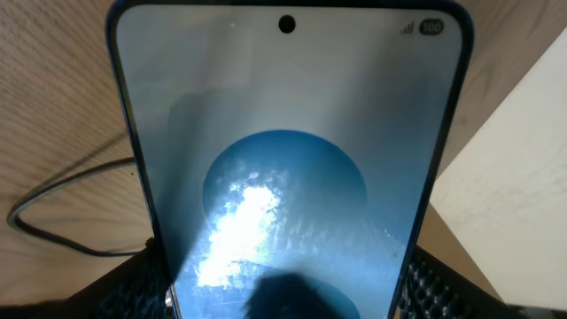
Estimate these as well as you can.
From the wrist cam's point of view, where is the phone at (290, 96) relative to the gripper's aim, horizontally and vertically?
A: right by 0.1 inches, then up by 2.2 inches
B: right by 0.1 inches, then down by 2.2 inches
=> A
From the camera, how far is the phone?
A: 5.5 inches
B: 11.4 inches
C: 2.7 inches
D: 23.6 inches
=> C
